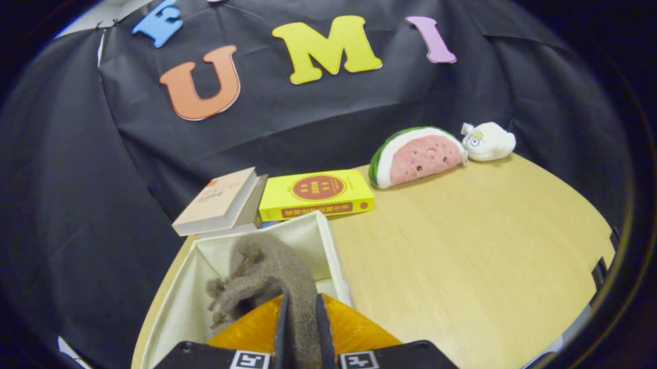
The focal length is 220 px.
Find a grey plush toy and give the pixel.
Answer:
(268,272)

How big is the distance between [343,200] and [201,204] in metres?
0.359

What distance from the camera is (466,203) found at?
447mm

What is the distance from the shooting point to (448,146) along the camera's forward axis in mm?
557

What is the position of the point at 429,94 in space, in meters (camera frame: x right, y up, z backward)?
(0.433, 0.442, -0.780)

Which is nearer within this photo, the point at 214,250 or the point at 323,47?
the point at 214,250

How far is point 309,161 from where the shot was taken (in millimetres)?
851

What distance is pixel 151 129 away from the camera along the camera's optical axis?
66.2 cm

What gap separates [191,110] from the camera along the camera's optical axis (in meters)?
0.689

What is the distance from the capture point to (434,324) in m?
0.211

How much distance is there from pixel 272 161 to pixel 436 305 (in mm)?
764

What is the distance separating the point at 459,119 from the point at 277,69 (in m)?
0.814

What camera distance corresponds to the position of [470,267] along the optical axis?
0.283 m

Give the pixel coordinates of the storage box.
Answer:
(188,291)

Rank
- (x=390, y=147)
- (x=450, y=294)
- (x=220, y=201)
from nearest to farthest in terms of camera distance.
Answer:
(x=450, y=294)
(x=220, y=201)
(x=390, y=147)

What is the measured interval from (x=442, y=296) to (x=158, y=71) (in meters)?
1.203

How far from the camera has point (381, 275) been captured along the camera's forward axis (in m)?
0.330

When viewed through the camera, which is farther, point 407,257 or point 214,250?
point 407,257

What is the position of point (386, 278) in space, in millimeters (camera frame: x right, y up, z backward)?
(99, -175, -321)
